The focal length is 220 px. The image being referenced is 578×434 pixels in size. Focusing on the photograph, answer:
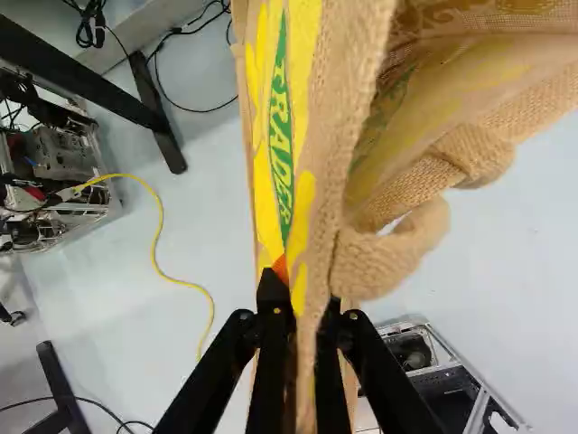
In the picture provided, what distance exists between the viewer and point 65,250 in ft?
3.456

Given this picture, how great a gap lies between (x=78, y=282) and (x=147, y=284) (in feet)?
1.311

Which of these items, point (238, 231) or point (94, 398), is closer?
point (238, 231)

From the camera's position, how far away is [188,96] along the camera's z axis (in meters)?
0.946

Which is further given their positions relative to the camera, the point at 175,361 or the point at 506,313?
the point at 175,361

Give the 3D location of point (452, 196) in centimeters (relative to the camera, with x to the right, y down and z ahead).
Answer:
(57.8, -10.7, 80.7)

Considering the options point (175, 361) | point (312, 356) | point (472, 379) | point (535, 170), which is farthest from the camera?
point (175, 361)

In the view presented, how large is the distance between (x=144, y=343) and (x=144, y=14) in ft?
4.694

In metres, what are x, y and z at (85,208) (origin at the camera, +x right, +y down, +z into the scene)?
(-0.752, -0.060, 0.751)

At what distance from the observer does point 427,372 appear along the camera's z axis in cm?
53.3

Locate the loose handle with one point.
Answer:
(389, 263)

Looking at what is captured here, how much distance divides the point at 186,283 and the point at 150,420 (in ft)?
2.366

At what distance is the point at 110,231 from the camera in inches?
39.79

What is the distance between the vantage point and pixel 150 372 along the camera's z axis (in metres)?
1.005

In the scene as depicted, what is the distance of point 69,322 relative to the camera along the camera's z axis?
41.87 inches

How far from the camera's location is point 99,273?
3.369 feet

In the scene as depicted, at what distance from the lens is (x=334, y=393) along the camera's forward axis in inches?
3.42

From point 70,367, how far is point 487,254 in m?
2.010
